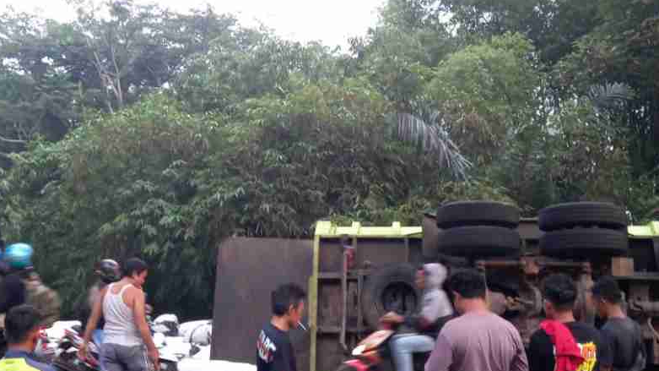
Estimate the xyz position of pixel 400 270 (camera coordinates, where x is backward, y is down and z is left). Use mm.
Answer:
(-10245, 1044, -867)

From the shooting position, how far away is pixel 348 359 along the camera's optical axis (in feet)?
30.7

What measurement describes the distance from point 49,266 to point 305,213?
5.83 meters

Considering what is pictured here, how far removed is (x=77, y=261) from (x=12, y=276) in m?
6.72

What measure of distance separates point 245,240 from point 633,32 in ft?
29.8

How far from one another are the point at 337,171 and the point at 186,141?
290 cm

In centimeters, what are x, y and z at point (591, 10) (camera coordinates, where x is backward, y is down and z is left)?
(-2056, -426, -639)

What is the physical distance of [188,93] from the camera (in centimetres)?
1814

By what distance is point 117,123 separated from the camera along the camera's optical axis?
14869 millimetres

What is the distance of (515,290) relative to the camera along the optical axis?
10284 mm

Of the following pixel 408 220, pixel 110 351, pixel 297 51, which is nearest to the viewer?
pixel 110 351

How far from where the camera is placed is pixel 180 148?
48.0ft

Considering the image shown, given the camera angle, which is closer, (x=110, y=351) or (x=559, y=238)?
(x=110, y=351)

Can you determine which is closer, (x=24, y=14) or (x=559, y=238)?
(x=559, y=238)

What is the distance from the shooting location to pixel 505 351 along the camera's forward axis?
468 centimetres

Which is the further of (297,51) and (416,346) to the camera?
(297,51)

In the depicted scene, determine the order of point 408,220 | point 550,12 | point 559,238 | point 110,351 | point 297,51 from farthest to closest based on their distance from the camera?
point 550,12 > point 297,51 > point 408,220 > point 559,238 > point 110,351

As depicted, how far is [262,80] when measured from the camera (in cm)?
1735

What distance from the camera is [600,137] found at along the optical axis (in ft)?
49.5

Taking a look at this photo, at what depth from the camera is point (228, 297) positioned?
37.9ft

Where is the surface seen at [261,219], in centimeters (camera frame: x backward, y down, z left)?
(-1310, 53, 107)

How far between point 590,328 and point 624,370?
2.90ft

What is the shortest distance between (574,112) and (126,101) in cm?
1566
